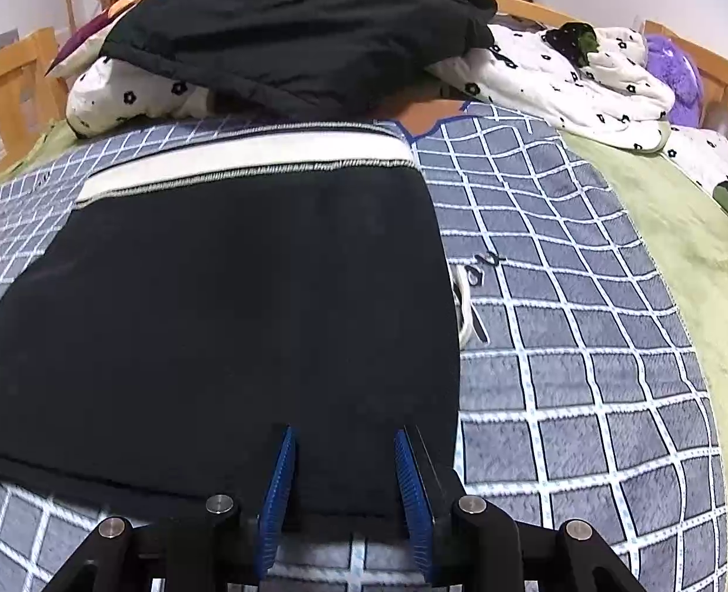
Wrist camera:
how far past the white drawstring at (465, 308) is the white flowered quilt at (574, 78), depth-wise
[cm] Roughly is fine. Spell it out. Forty-four centimetres
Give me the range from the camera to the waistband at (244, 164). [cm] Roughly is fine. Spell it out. Twenty-four centimetres
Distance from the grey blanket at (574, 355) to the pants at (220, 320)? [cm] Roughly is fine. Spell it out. Nineteen centimetres
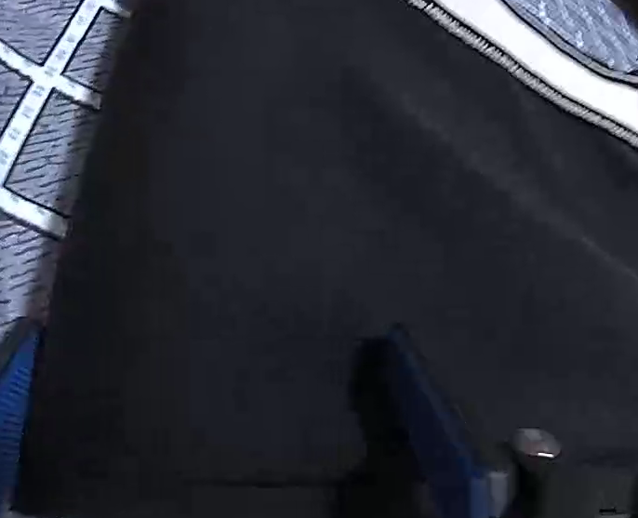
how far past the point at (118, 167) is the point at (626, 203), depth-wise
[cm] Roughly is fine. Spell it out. Twelve centimetres
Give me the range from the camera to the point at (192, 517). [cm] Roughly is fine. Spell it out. Ten centimetres
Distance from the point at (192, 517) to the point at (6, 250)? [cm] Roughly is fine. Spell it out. Seven centimetres
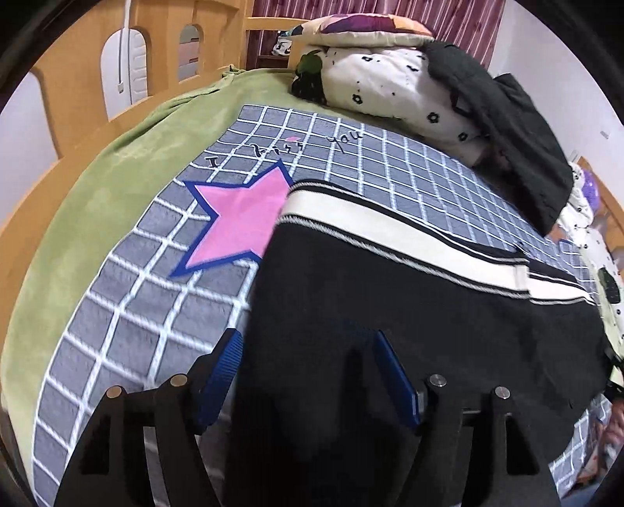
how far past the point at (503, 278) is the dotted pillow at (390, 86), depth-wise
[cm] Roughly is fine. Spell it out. Sixteen centimetres
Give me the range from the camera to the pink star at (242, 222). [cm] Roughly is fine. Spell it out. Twenty-one centimetres
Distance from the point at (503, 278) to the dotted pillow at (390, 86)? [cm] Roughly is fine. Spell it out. Forty-one centimetres
